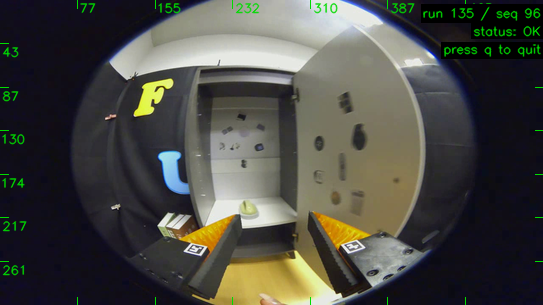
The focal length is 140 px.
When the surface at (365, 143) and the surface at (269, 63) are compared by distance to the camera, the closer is the surface at (365, 143).
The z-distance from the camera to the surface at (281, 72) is 0.442 meters.
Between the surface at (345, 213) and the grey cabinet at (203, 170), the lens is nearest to the surface at (345, 213).
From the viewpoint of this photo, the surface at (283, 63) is 0.914 meters away.
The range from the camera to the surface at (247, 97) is 0.651 meters.
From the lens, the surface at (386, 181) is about 0.154 meters away.
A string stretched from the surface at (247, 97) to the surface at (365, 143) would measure 0.635 meters.
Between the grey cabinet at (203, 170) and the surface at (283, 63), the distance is 1.121 meters.
